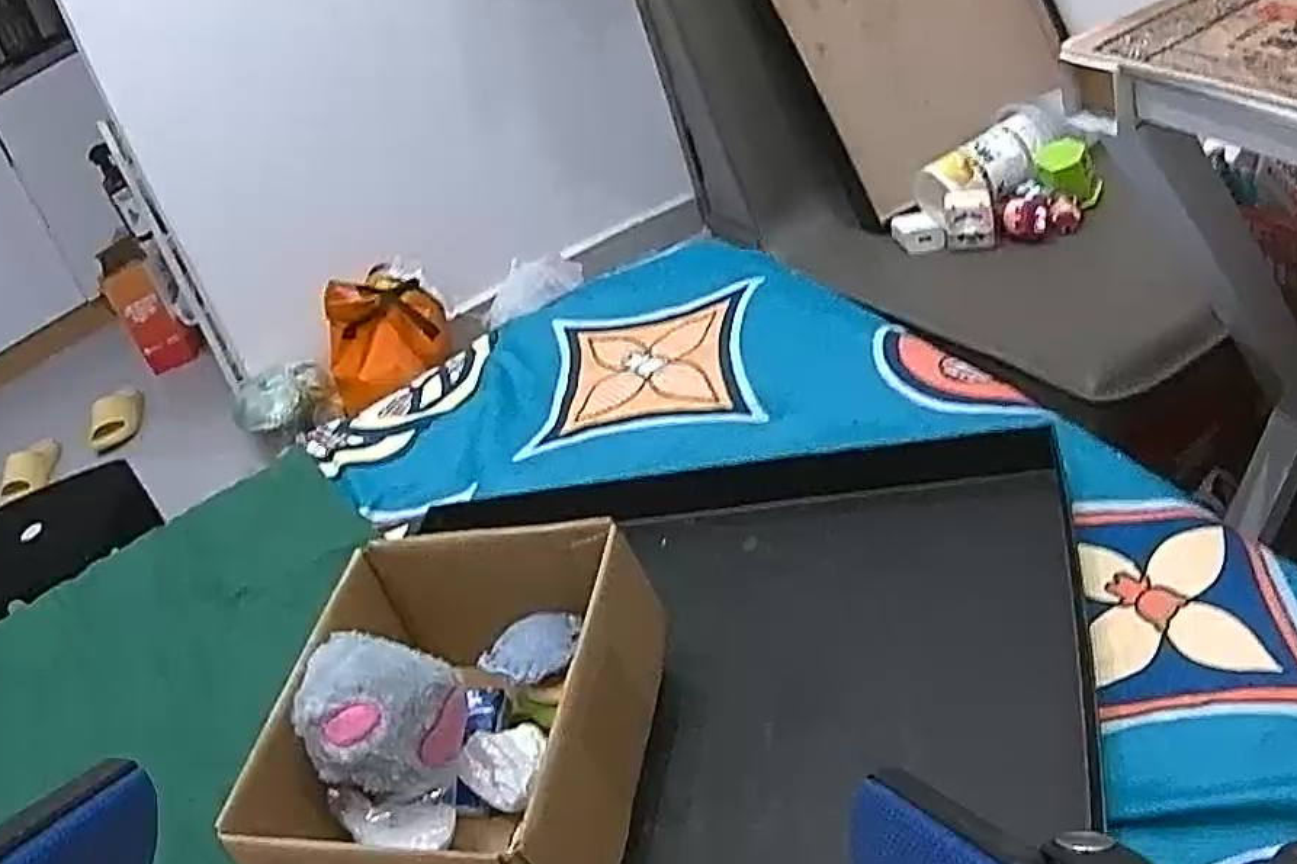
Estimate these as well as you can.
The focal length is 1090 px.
### In the wrist camera's frame, what's the left/right, up/down and forward/back translation from the black tray near <883, 606> to the grey plush toy near <382, 710>? (in meters)
0.256 to the left, 0.039 down, 0.071 back

### Is the width of the grey plush toy too great for fingers that open to 0.17 m?
no

